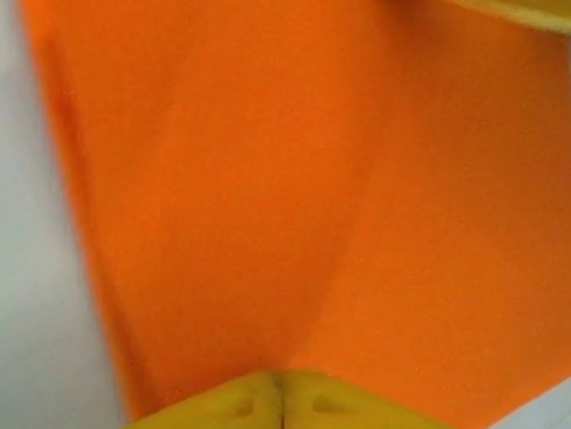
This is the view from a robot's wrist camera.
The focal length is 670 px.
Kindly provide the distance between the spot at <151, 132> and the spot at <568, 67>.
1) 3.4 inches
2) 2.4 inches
1)

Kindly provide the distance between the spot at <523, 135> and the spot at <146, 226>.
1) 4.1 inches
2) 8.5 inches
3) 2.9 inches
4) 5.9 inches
3)

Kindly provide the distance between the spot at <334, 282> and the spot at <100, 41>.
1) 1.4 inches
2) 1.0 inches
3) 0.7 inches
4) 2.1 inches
4)

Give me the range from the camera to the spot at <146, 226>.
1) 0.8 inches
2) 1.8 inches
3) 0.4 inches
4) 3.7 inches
4)

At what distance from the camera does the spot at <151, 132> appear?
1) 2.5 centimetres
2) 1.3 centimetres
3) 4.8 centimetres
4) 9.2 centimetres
4)

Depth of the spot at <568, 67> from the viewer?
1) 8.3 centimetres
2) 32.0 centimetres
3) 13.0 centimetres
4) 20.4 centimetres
3)

